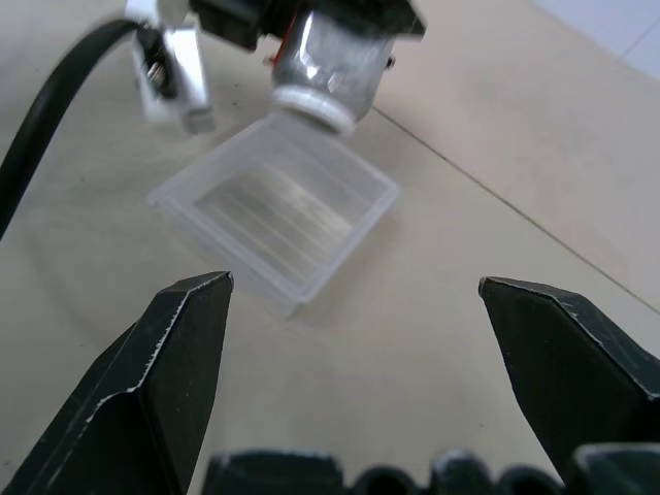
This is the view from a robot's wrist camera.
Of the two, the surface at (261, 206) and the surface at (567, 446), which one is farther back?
The surface at (261, 206).
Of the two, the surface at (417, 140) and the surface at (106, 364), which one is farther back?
The surface at (417, 140).
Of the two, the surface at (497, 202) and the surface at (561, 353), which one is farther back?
The surface at (497, 202).
